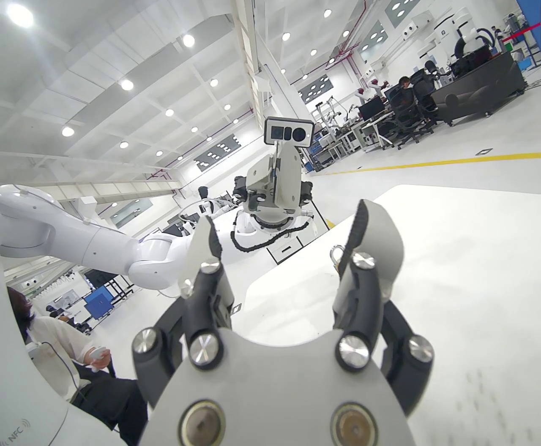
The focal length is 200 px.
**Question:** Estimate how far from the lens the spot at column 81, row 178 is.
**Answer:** ~5.185 meters

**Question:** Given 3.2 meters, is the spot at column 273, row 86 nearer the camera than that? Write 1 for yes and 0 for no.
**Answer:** 0

